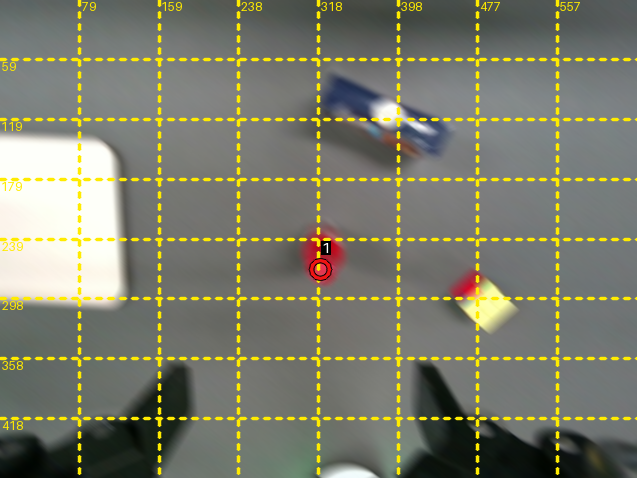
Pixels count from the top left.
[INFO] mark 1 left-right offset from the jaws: Right 6 mm
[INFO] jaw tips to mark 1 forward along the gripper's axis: 273 mm
